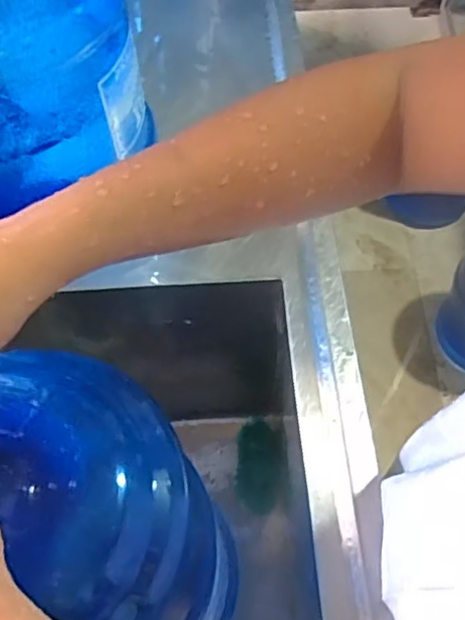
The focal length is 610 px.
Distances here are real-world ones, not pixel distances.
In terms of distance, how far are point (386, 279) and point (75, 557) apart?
139.0 centimetres

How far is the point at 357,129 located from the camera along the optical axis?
32.4 centimetres

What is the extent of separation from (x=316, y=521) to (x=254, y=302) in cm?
36.3

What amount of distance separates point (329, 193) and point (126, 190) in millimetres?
114

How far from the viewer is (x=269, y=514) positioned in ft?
2.714

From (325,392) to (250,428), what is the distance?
35.6 centimetres

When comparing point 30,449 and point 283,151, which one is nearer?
point 283,151

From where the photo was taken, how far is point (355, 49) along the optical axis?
2195 millimetres

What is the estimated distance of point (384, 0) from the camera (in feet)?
7.815

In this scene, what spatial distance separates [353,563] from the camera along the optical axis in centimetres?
46.2

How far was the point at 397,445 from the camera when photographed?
1.390 metres

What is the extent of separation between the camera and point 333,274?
603 millimetres

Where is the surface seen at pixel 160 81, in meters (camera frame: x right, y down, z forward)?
(-0.143, -0.453, 1.230)

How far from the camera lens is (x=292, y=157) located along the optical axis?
0.319m

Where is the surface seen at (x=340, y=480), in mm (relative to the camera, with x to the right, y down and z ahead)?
(90, 142, 504)

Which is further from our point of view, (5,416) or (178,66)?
(178,66)

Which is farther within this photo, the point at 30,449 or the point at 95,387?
the point at 95,387

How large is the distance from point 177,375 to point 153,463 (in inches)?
16.75

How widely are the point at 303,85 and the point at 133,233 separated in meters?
0.121

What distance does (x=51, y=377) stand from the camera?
0.453 m

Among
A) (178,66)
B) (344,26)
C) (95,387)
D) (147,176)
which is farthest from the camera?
(344,26)

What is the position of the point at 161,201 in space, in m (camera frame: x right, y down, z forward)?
(-0.034, -0.052, 0.298)

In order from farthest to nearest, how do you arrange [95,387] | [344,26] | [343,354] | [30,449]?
1. [344,26]
2. [343,354]
3. [95,387]
4. [30,449]
